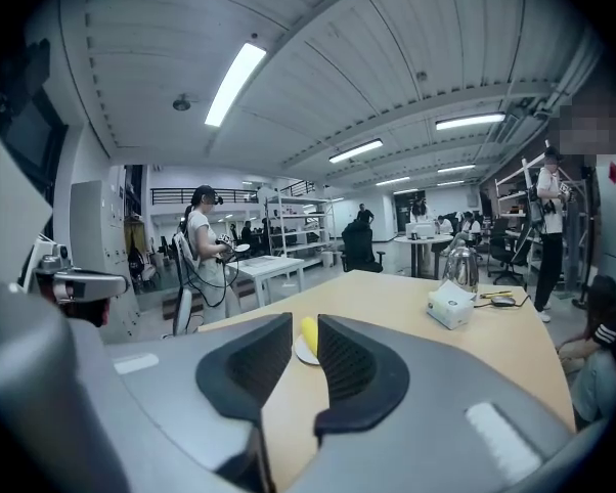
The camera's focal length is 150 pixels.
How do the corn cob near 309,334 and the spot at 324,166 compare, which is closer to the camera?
the corn cob near 309,334

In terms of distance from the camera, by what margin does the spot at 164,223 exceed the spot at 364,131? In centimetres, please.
around 343 centimeters

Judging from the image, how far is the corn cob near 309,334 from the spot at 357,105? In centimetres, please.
around 282 centimeters

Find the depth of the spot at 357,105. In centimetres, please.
around 175 centimeters

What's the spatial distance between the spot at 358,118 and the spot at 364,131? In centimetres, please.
around 25 centimeters

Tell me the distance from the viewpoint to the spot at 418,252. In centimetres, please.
around 251 centimeters

